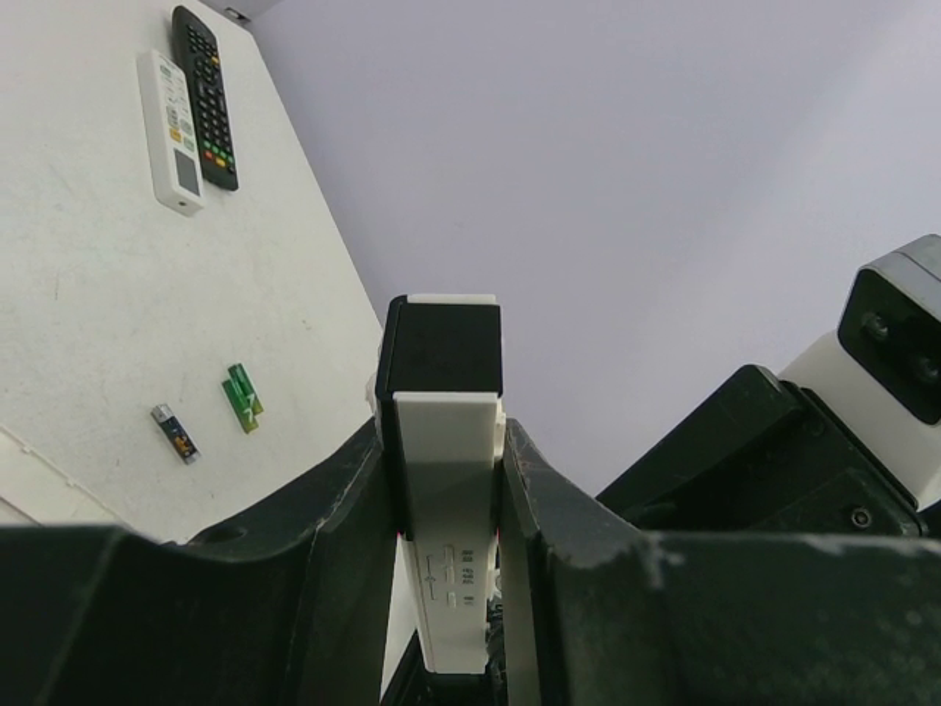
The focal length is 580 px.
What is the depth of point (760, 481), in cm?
19.0
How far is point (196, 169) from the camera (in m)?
0.480
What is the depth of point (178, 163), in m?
0.461
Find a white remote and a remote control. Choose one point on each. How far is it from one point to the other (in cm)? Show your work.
White remote: pixel (165, 96), depth ≈ 47.7 cm
Remote control: pixel (194, 43), depth ≈ 54.3 cm
Offset in the image plane ≈ 8.2 cm
Depth offset = 54.3 - 47.7 = 6.6 cm
Distance = sqrt(offset in the image plane^2 + depth offset^2) = sqrt(8.2^2 + 6.6^2) = 10.5 cm
